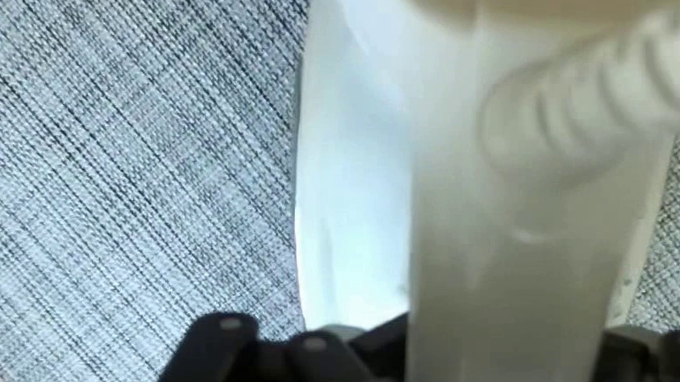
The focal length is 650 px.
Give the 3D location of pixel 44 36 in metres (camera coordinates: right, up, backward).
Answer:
(-0.111, 0.058, -0.248)

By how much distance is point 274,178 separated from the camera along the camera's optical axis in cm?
25.0

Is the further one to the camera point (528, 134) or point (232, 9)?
point (232, 9)

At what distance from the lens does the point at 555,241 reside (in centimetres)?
12.4

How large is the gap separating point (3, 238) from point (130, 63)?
0.311 ft

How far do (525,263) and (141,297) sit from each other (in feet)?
0.622

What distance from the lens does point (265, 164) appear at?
0.249 meters

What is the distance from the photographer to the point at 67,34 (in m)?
0.246

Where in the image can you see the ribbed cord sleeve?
(591, 94)

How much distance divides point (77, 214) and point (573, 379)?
205 millimetres

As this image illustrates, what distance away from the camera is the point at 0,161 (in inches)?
10.32

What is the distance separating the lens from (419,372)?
0.131 meters

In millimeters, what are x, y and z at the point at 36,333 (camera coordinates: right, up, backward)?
(-131, -62, -278)

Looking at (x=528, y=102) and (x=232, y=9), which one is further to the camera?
(x=232, y=9)

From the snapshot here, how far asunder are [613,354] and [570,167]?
0.154 ft

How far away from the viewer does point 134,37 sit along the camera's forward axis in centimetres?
24.4

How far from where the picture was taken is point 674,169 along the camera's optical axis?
23.1cm
